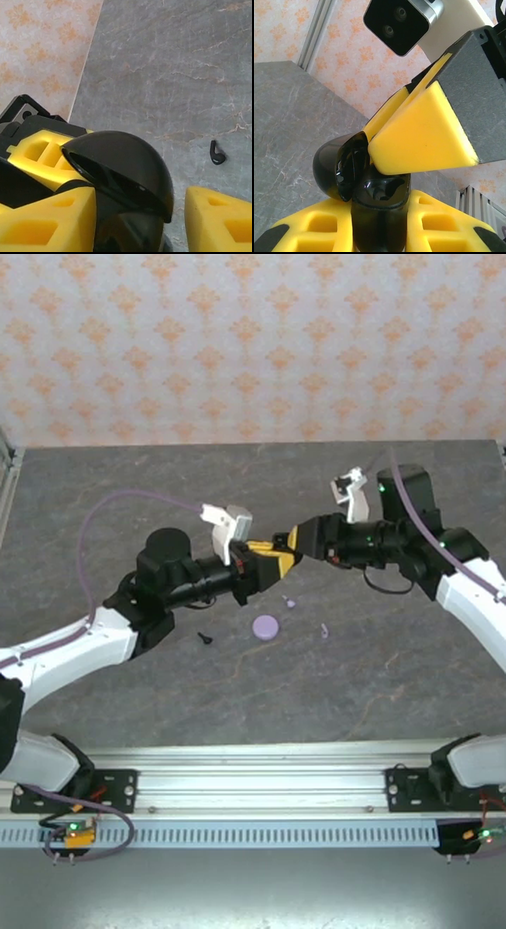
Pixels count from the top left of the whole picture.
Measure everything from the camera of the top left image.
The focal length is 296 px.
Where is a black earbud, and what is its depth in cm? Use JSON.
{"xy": [218, 153], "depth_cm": 37.1}
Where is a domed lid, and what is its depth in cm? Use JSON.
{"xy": [122, 170], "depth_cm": 8.7}
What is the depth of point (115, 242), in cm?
8.7
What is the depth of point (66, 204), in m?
0.08
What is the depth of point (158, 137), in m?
0.47
